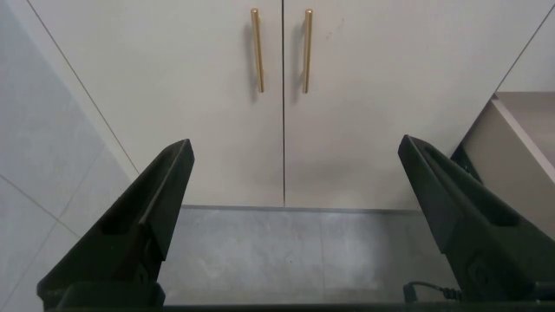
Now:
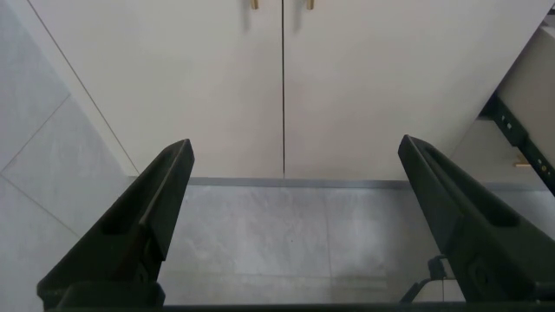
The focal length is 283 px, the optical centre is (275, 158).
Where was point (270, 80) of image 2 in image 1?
[273, 135]
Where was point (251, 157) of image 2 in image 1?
[256, 190]
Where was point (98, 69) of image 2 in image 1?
[129, 126]
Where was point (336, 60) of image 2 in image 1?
[328, 121]
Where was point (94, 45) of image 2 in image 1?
[127, 109]
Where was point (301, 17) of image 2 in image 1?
[299, 92]
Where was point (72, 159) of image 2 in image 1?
[105, 198]
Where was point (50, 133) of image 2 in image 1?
[89, 179]
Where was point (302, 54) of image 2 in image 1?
[299, 117]
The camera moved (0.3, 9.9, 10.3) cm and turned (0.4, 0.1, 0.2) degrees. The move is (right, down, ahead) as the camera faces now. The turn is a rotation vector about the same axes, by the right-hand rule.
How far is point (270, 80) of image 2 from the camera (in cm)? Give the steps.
Match in image 1: (273, 135)
Lens distortion: small
Without the rotation = (273, 135) rotated by (-0.4, -0.1, -0.2) degrees = (272, 137)
Parallax in y = 137 − 80 = 57 px
Pixels from centre = 137 − 158 = -21 px
Depth = (focal length × move down − pixels from centre × move ahead) ÷ parallax = (283 × 9.9 − (-21) × 10.3) ÷ 57 = (2801.7 − (-216.3)) ÷ 57 = 3018 ÷ 57 = 52.9 cm
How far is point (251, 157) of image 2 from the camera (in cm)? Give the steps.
Match in image 1: (256, 190)
Lens distortion: small
Without the rotation = (256, 190) rotated by (-0.4, -0.1, -0.2) degrees = (256, 192)
Parallax in y = 192 − 157 = 35 px
Pixels from centre = 192 − 158 = 34 px
Depth = (focal length × move down − pixels from centre × move ahead) ÷ parallax = (283 × 9.9 − 34 × 10.3) ÷ 35 = (2801.7 − 350.2) ÷ 35 = 2451.5 ÷ 35 = 70.0 cm
